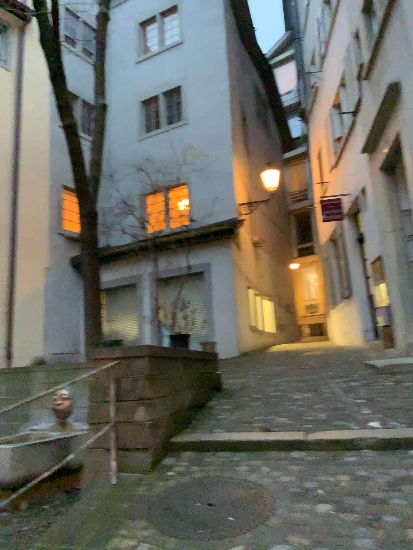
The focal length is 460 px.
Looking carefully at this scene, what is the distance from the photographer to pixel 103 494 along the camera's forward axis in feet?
9.34

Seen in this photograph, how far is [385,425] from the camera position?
3.43m

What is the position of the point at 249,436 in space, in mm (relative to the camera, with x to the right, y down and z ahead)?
(333, 1269, 3465)

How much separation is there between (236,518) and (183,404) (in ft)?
4.84

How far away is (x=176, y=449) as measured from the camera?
3475 mm

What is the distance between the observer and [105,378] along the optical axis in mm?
3365

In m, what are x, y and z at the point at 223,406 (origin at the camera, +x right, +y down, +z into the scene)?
(0.18, 1.33, 4.44)

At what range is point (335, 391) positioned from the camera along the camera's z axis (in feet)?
15.2

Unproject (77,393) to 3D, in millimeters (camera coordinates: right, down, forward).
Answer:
(-954, 925, 3400)

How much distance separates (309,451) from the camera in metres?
3.22

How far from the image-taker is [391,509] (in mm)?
2408

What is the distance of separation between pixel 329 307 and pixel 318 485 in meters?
1.32

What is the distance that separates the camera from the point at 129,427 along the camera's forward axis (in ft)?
11.2

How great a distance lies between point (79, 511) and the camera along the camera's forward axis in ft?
8.75
